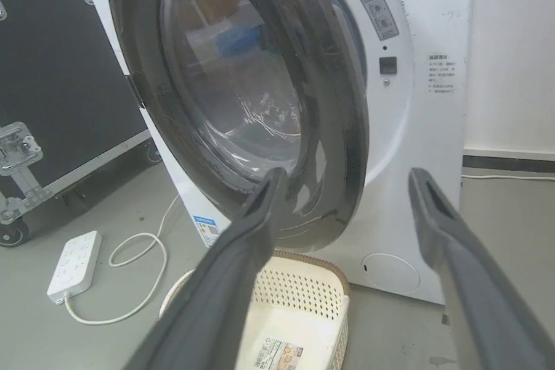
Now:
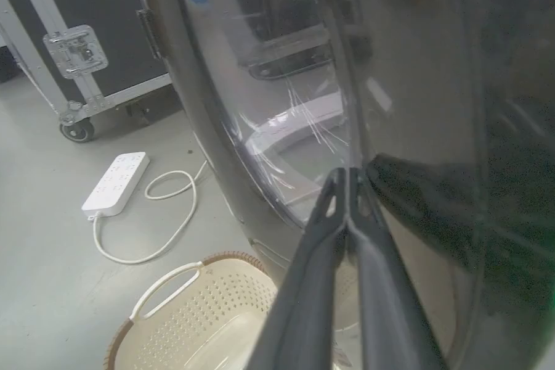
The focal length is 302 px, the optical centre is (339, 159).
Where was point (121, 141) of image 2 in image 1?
[61, 233]
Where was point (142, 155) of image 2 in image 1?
[94, 233]
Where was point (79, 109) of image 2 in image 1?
[18, 204]
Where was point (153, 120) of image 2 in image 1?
[90, 206]
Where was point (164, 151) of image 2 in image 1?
[114, 226]
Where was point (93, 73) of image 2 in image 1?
[29, 166]
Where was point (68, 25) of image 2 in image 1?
[1, 124]
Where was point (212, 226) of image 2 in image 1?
[190, 264]
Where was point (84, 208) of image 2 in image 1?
[50, 293]
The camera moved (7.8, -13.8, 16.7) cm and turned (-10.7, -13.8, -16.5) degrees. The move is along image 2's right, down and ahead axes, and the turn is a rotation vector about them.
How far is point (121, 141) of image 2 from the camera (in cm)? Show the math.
In image 1: (61, 233)
Lens distortion: too large to triangulate
Depth ≈ 106.4 cm
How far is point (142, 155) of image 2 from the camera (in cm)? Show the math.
In image 1: (94, 233)
Lens distortion: too large to triangulate
Depth ≈ 95.0 cm
